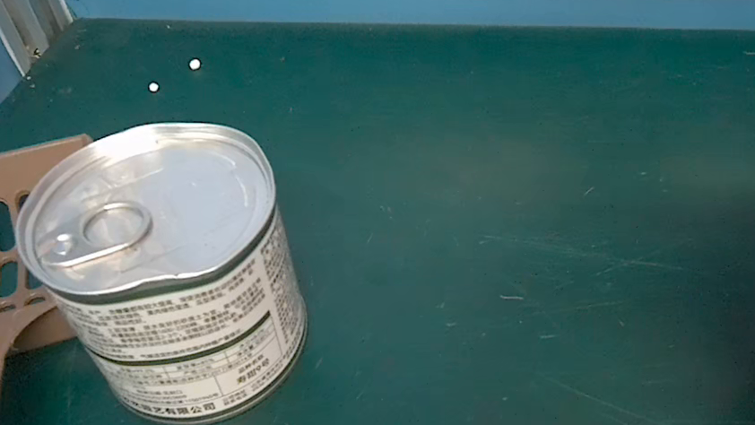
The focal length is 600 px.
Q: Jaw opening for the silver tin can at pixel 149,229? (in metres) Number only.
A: 0.066
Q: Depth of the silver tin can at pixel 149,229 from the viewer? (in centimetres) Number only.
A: 17.1
